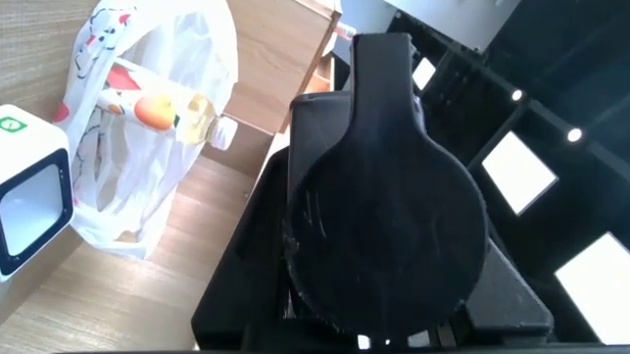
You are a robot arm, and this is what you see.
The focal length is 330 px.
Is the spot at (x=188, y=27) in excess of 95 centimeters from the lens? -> No.
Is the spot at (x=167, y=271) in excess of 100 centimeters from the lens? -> No.
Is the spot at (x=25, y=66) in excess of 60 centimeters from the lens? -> No.
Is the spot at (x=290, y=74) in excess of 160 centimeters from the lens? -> No.
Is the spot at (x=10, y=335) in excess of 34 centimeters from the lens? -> Yes.
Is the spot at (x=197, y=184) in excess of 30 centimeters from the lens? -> Yes.
